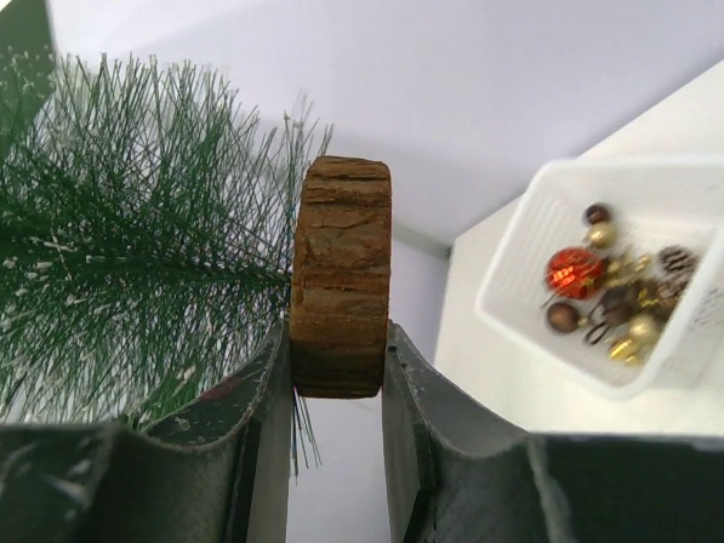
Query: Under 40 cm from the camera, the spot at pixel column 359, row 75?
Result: No
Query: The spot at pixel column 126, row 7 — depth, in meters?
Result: About 0.795 m
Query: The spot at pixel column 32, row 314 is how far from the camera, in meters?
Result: About 0.149 m
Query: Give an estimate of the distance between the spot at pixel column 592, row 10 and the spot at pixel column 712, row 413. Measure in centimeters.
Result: About 51.7 cm
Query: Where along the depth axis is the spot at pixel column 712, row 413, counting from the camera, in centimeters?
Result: About 47.7 cm
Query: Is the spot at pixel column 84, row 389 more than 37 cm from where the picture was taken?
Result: No
